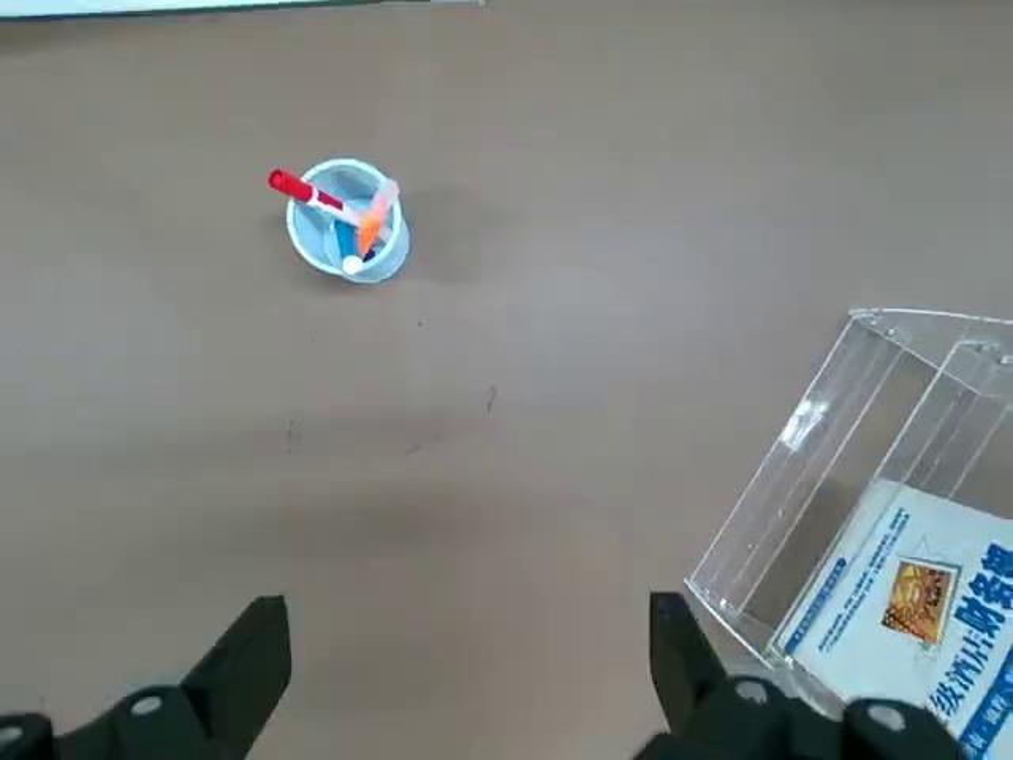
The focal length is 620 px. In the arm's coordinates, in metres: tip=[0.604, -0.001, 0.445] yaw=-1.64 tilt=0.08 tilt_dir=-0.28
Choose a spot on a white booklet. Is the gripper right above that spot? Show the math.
White booklet: pixel (906, 613)
Where the gripper would land: (494, 422)
Offset right in the picture ≈ 0.300 m
Offset up in the picture ≈ -0.128 m
Picture right, in the arm's axes = (cos(yaw), sin(yaw)) = (cos(-1.64), sin(-1.64)) = (-0.069, -0.998)
Picture up, in the arm's axes = (-sin(yaw), cos(yaw)) = (0.998, -0.069)
Move = offset right · picture right + offset up · picture up = 0.300 · (-0.069, -0.998) + (-0.128) · (0.998, -0.069) = (-0.148, -0.291) m
Target = tip + move = (0.604, -0.001) + (-0.148, -0.291) = (0.456, -0.292) m
Distance to move = √((-0.148)² + (-0.291)²) = 0.326 m
Lined up (within 0.02 m)? 0.326 ≥ 0.02, so no
